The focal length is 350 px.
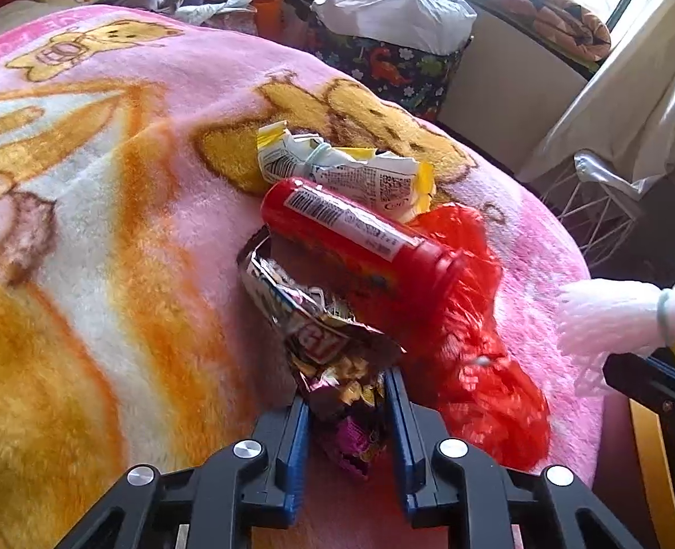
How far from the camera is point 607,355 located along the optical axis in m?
0.126

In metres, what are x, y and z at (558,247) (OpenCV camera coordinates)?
(0.195, -0.027, 0.267)

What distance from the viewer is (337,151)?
18.1cm

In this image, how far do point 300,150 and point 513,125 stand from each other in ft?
4.491

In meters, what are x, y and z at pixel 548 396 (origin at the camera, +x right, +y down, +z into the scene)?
(0.122, 0.068, 0.168)

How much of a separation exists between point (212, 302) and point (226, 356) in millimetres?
24

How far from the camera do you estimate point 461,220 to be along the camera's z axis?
0.173 meters

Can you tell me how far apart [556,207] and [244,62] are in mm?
1266

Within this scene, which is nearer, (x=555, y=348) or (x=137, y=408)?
(x=137, y=408)

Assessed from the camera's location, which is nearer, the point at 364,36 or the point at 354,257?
the point at 354,257

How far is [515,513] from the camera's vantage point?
2.29 inches

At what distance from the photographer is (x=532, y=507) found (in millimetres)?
56

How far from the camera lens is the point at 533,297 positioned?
222 millimetres

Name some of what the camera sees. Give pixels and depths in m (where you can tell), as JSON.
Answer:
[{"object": "red tube", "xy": [358, 234], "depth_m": 0.138}, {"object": "shiny candy bar wrapper", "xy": [312, 331], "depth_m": 0.113}, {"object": "small purple wrapper", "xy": [352, 440], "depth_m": 0.099}, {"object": "yellow-white wrapper", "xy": [346, 171], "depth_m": 0.170}, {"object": "red net bag", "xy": [483, 388]}, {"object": "pink cartoon blanket", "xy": [61, 257], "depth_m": 0.111}]

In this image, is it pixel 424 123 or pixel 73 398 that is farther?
pixel 424 123

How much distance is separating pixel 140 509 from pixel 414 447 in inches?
2.53

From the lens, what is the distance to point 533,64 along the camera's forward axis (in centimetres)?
101.3

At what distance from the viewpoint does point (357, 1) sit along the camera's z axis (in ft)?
2.548
